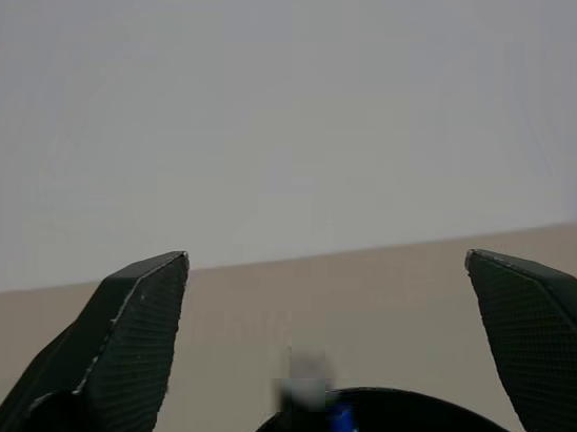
distance camera pixel (180, 259)
Give it in metres. Roughly is fine. Answer: 0.10 m
Between pixel (250, 310) and pixel (92, 365), which is at greater depth? Answer: Pixel (250, 310)
Depth ordering question: pixel (259, 333) in front of pixel (350, 423) relative to the camera? Write 1 for yes and 0 for no. Answer: 0
How much is the distance from pixel (250, 310) to pixel (154, 283) (metres)? Roughly is fine. Answer: 0.37 m
If you measured straight from pixel (180, 259) to pixel (559, 287) with a ruler, what would you get (metres)? Roughly is fine. Answer: 0.08 m
Can you tell how far pixel (154, 283) is from the camera (metres)? Roughly is fine. Answer: 0.08 m
